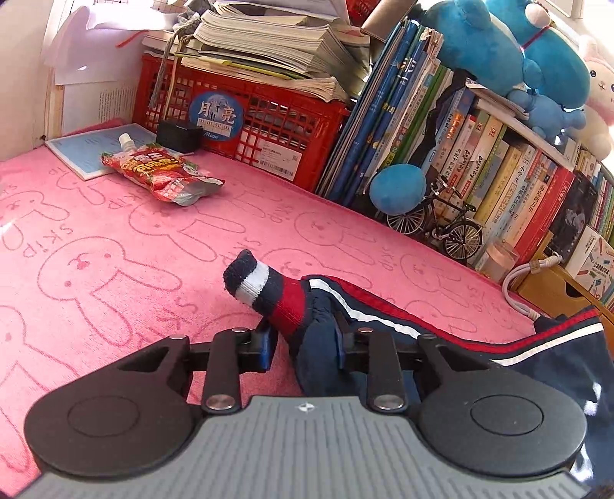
Query: Tell me the distance between the camera and the spot at (127, 104).
Result: Around 15.6 inches.
Query: is the pale blue booklet seen at (88, 154) behind the spot at (170, 81) depth-wise
(Y/N)
Result: N.
Query: how far away is the spot at (362, 218) from the camera in this shot
Result: 15.4 inches or so.
Query: Work out how far the spot at (242, 153) is from the camera's viewpoint.
Result: Somewhere near 15.8 inches.
Query: How much distance separates the camera from the spot at (524, 157)?
Result: 13.2 inches.
Query: Find the distance between the spot at (491, 39) and the camera.
Result: 9.9 inches, roughly.
Query: What's the camera's distance to the spot at (226, 109)?
Result: It's about 15.0 inches away.
Query: what is distance between the spot at (226, 109) and the pale blue booklet seen at (88, 154)
Result: Just about 8.3 inches.
